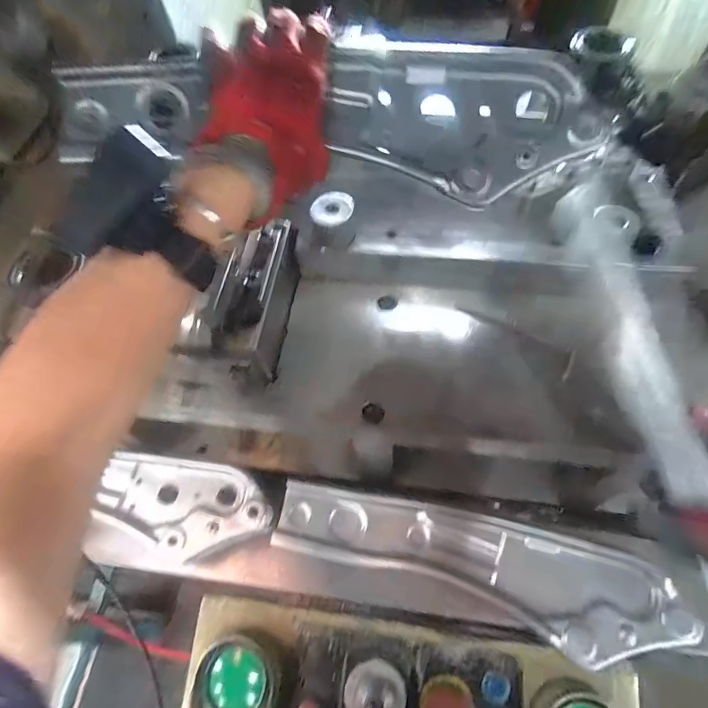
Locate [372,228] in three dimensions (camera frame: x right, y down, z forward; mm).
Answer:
(18, -126, 443)

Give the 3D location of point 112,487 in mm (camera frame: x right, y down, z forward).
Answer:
(-304, 168, 558)

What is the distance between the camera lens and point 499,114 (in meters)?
0.360

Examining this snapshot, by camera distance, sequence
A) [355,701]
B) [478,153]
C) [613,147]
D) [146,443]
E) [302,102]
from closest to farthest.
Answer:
[302,102], [478,153], [613,147], [355,701], [146,443]

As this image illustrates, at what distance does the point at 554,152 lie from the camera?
13.88 inches

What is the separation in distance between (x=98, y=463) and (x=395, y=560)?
363mm

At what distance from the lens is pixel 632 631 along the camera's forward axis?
0.438m

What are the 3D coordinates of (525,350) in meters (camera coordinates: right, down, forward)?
(0.156, -0.004, 0.401)

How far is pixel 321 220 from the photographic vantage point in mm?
415

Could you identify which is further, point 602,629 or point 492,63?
point 602,629

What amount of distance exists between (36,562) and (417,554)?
0.385 m

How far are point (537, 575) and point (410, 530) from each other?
0.456 feet

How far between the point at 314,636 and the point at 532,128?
1.892 feet

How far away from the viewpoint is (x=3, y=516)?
0.205m

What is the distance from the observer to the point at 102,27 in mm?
737

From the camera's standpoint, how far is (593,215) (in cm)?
39.6

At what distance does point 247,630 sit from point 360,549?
0.174 meters

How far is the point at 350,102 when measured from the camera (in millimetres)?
358

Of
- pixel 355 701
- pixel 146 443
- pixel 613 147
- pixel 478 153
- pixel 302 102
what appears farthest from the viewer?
pixel 146 443

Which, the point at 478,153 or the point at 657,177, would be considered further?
the point at 657,177

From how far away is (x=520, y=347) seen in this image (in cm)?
40.3

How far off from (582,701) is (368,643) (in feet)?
0.751

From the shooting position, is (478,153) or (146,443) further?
(146,443)
